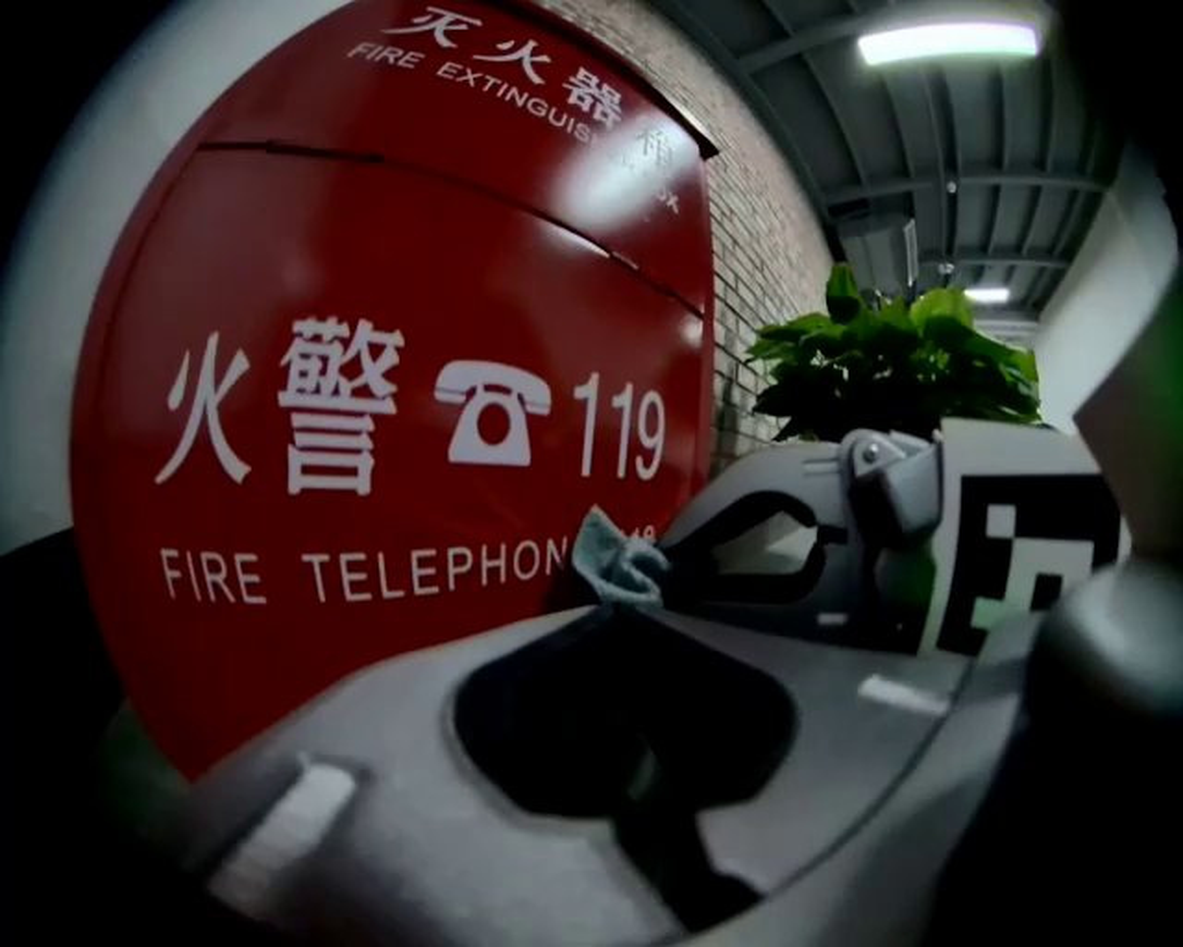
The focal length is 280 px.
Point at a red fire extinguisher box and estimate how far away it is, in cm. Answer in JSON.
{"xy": [400, 320], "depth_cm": 7.8}
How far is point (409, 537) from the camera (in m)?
0.089
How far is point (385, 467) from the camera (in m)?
0.082
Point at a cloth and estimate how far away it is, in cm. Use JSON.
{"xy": [621, 566], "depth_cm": 12.7}
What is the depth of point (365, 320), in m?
0.071
